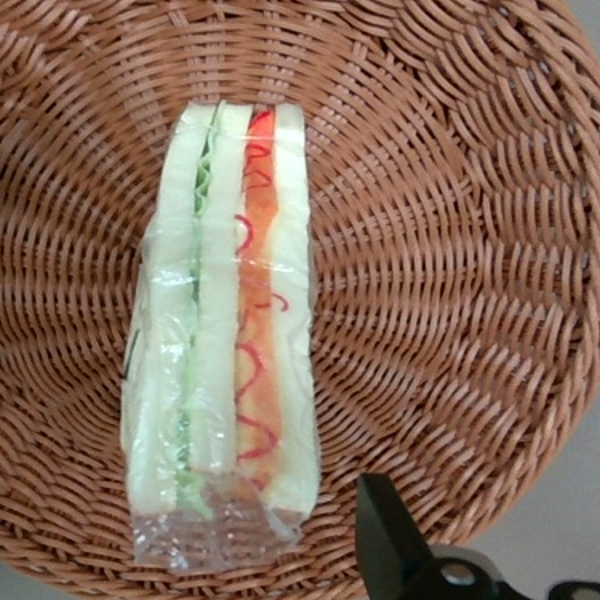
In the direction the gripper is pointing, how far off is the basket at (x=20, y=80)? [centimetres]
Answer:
Around 9.8 cm.
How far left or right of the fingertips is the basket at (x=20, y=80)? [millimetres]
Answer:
67 mm to the left.
